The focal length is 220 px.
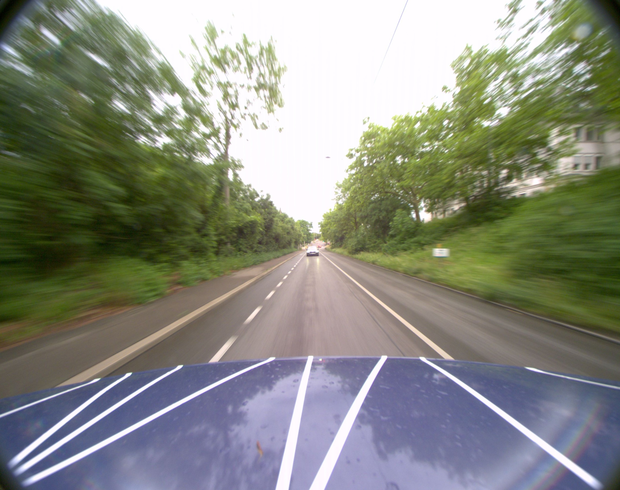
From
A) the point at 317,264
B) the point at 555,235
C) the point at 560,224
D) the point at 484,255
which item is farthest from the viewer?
the point at 317,264

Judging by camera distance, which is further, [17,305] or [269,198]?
[269,198]

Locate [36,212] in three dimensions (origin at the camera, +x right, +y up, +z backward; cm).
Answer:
(-669, 84, -531)

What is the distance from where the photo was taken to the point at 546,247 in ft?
19.2

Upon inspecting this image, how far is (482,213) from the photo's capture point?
14383 mm

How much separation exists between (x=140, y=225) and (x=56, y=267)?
9.83 ft

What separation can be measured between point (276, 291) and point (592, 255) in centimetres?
821

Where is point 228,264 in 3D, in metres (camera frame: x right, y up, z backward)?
(-4.63, -0.95, -12.14)

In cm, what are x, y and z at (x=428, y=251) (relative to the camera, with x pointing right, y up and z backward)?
(744, -26, -1377)

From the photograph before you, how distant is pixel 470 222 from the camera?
47.8 feet

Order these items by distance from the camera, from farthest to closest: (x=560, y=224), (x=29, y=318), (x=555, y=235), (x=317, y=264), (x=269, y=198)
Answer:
1. (x=269, y=198)
2. (x=317, y=264)
3. (x=560, y=224)
4. (x=555, y=235)
5. (x=29, y=318)

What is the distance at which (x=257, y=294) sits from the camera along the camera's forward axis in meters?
7.78

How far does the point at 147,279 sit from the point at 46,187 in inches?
115

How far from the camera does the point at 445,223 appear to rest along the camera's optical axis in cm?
1637

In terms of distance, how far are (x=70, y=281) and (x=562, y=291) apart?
11623mm

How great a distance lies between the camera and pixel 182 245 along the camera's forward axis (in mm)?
9094

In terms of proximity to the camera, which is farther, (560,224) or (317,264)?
(317,264)

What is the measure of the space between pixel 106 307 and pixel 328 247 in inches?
2856

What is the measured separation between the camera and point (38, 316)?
394cm

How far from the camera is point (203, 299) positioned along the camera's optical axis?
6.52 metres

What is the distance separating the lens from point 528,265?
6.09m

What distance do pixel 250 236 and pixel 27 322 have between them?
43.4 ft
